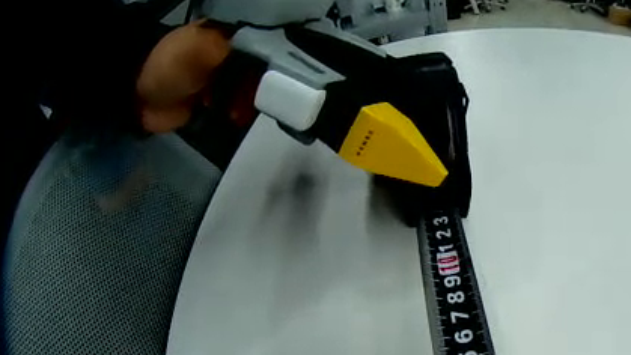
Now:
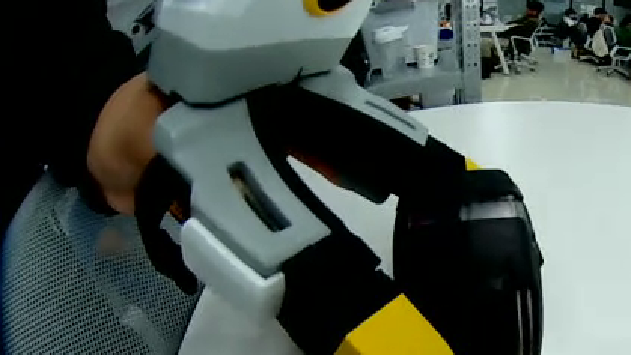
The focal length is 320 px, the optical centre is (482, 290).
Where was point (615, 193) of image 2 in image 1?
[550, 87]
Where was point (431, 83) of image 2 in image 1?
[399, 24]
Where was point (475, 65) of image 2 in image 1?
[440, 4]
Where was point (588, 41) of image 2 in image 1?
out of view
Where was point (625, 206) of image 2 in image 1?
[558, 95]
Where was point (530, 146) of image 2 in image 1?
[483, 61]
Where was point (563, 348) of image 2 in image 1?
[498, 174]
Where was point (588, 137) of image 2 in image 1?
[535, 53]
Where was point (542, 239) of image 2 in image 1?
[486, 116]
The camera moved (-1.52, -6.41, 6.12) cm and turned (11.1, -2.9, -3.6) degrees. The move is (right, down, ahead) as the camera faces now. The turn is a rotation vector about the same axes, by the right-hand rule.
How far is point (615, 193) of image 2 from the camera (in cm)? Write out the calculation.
Same point in image 1: (550, 87)
Lens distortion: too large to triangulate
Depth by eye: about 24.3 cm
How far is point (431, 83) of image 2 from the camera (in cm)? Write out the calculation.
Same point in image 1: (399, 24)
Lens distortion: too large to triangulate
Depth by eye: about 76.9 cm
